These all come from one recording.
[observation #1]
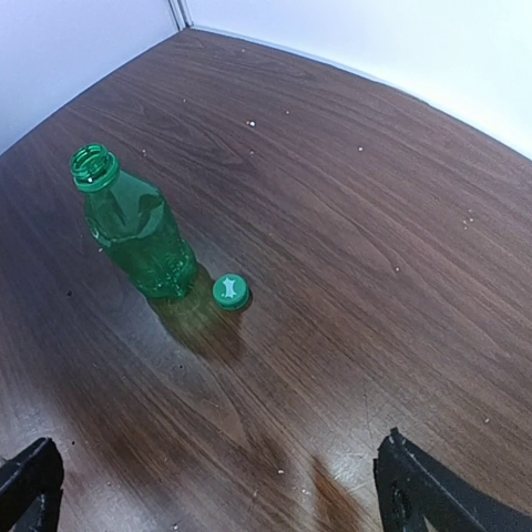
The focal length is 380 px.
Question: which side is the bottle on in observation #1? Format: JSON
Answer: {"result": "left"}

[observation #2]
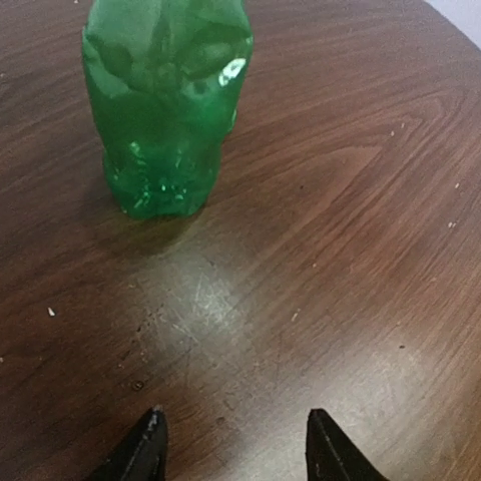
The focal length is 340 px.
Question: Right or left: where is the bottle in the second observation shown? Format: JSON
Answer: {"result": "left"}

